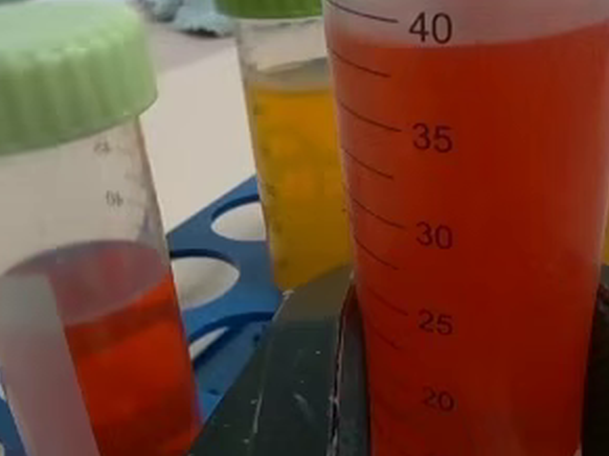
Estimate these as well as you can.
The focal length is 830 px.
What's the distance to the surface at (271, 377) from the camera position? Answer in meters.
0.077 m
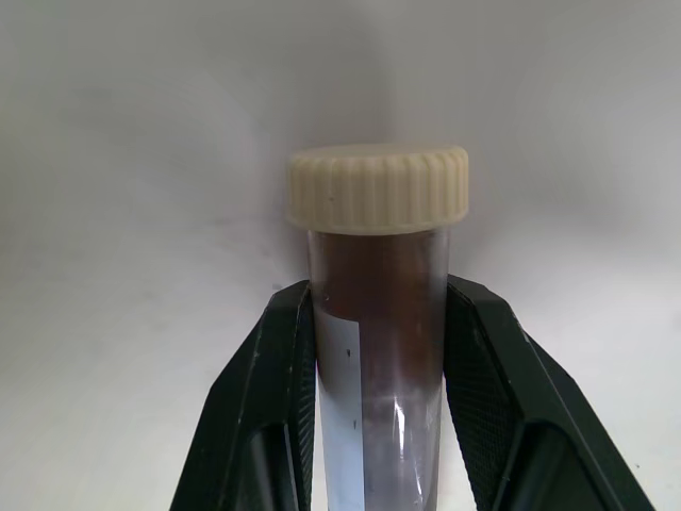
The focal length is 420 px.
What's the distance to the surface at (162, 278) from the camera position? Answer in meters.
0.111 m
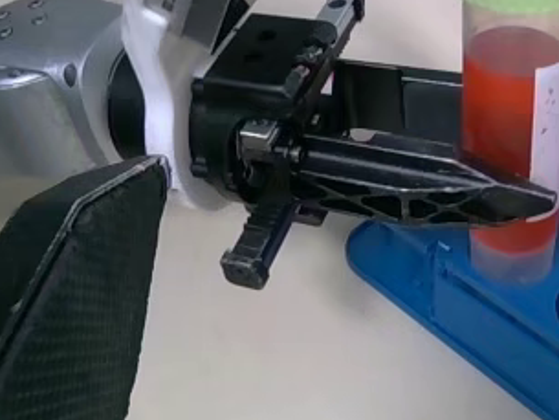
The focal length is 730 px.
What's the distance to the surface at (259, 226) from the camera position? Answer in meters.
0.219 m
